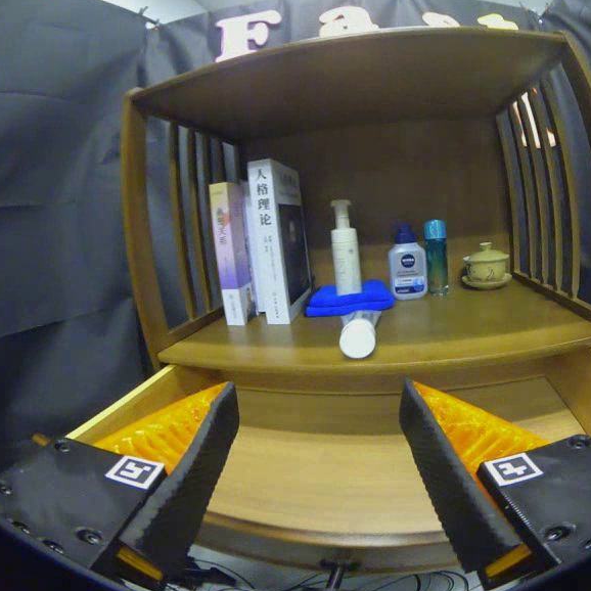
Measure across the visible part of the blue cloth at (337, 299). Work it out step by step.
Physical span ≈ 12.4 cm
Edges: (308, 303), (391, 293)
Span in the image = √((391 - 308)² + (303 - 293)²) = 84 px
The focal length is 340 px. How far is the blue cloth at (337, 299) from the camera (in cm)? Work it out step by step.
Depth = focal length · physical span / span in the image = 340 · 12.4 / 84 = 50.2 cm
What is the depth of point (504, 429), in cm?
9.0
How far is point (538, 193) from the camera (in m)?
0.42
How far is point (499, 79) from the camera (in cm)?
37.2
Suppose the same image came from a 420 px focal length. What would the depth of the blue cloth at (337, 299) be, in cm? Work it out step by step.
Depth = focal length · physical span / span in the image = 420 · 12.4 / 84 = 62.0 cm
